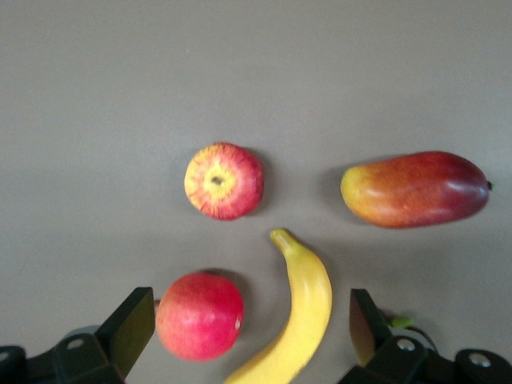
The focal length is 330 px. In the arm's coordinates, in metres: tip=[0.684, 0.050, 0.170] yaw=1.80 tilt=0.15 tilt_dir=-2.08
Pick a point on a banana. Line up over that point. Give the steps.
Banana: pixel (288, 354)
Spot straight below the gripper: (281, 247)
Gap right in the picture: about 0.007 m
Gap up in the picture: about -0.095 m
Picture right, in the arm's axes = (cos(yaw), sin(yaw)) = (cos(1.80), sin(1.80)) = (-0.227, 0.974)
Picture up, in the arm's axes = (-sin(yaw), cos(yaw)) = (-0.974, -0.227)
Move = gap right * picture right + gap up * picture up = 0.007 * (-0.227, 0.974) + (-0.095) * (-0.974, -0.227) = (0.091, 0.028) m
Goal = tip + move = (0.684, 0.050) + (0.091, 0.028) = (0.775, 0.078) m
Length of the move = sqrt(0.091^2 + 0.028^2) = 0.095 m
Already lined up (within 0.02 m)? 0.095 >= 0.02, so no
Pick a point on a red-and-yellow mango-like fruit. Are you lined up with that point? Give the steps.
Red-and-yellow mango-like fruit: pixel (421, 188)
Spot straight below the gripper: (281, 247)
Gap right in the picture: about 0.120 m
Gap up in the picture: about 0.055 m
Picture right, in the arm's axes = (cos(yaw), sin(yaw)) = (cos(1.80), sin(1.80)) = (-0.227, 0.974)
Picture up, in the arm's axes = (-sin(yaw), cos(yaw)) = (-0.974, -0.227)
Move = gap right * picture right + gap up * picture up = 0.120 * (-0.227, 0.974) + 0.055 * (-0.974, -0.227) = (-0.081, 0.104) m
Goal = tip + move = (0.684, 0.050) + (-0.081, 0.104) = (0.603, 0.154) m
Length of the move = sqrt((-0.081)^2 + 0.104^2) = 0.132 m
Lined up (within 0.02 m)? 0.132 >= 0.02, so no
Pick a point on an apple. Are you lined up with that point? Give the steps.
Apple: pixel (224, 173)
Spot straight below the gripper: (281, 247)
Gap right in the picture: about -0.042 m
Gap up in the picture: about 0.071 m
Picture right, in the arm's axes = (cos(yaw), sin(yaw)) = (cos(1.80), sin(1.80)) = (-0.227, 0.974)
Picture up, in the arm's axes = (-sin(yaw), cos(yaw)) = (-0.974, -0.227)
Move = gap right * picture right + gap up * picture up = -0.042 * (-0.227, 0.974) + 0.071 * (-0.974, -0.227) = (-0.060, -0.057) m
Goal = tip + move = (0.684, 0.050) + (-0.060, -0.057) = (0.624, -0.007) m
Length of the move = sqrt((-0.060)^2 + (-0.057)^2) = 0.083 m
Lined up (within 0.02 m)? 0.083 >= 0.02, so no
